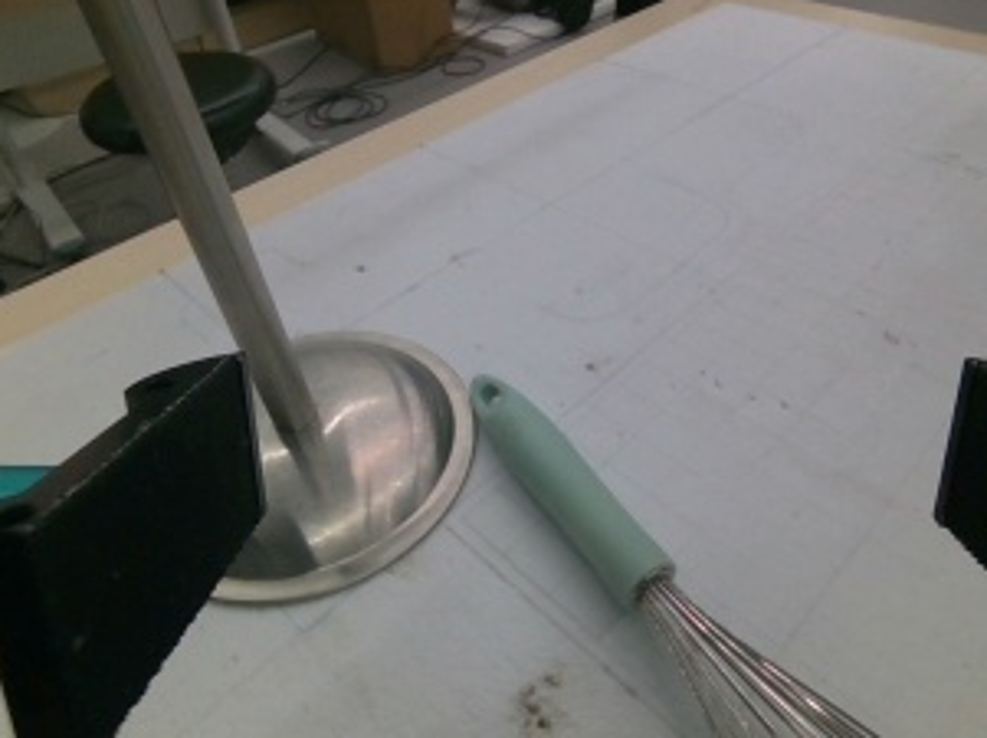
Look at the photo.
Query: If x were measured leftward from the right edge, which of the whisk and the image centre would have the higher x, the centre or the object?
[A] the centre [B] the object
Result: A
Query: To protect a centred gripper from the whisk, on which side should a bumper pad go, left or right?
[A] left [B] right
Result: B
